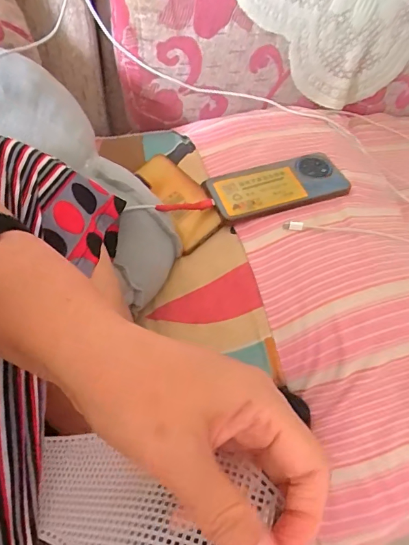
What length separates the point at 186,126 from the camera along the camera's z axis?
0.644 metres

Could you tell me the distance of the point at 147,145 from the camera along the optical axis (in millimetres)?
665

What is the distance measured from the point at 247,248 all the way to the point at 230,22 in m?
0.332

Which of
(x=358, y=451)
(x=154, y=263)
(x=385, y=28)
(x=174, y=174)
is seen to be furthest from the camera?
(x=385, y=28)

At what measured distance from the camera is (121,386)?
173 millimetres

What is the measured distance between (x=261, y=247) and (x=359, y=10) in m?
0.416

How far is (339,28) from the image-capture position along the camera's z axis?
2.044ft

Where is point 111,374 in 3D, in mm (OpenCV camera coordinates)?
(-39, 42, 174)

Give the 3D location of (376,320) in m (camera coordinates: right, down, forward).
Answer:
(0.179, 0.050, 0.436)

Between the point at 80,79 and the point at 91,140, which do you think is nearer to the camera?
the point at 91,140

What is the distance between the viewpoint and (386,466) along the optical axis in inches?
16.30

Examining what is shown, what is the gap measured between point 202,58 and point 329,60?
0.206 m

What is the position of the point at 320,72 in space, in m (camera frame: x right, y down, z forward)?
(0.183, -0.317, 0.665)

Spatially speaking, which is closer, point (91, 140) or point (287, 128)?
point (91, 140)

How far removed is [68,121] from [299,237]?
0.293 m

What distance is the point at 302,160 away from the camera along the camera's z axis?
21.15 inches

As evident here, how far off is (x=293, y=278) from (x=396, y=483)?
0.735ft

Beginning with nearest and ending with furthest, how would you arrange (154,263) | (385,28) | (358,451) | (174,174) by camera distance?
(358,451) → (154,263) → (174,174) → (385,28)

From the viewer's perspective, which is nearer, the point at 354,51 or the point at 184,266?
the point at 184,266

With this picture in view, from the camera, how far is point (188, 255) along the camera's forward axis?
0.497m

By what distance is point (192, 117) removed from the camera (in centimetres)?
66.8

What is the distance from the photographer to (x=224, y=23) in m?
0.581

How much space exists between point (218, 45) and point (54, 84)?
0.244m
